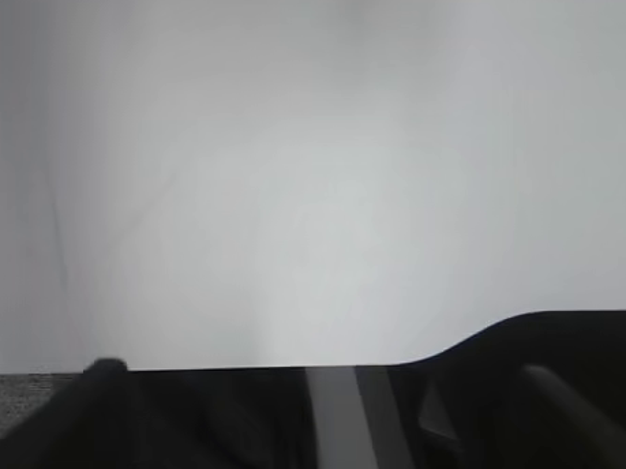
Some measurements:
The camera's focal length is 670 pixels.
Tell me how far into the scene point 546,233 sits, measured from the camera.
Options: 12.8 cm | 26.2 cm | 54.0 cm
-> 26.2 cm
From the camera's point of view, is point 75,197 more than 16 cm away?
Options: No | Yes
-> Yes
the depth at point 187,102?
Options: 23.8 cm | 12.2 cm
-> 23.8 cm
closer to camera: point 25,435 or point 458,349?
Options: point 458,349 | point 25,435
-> point 25,435
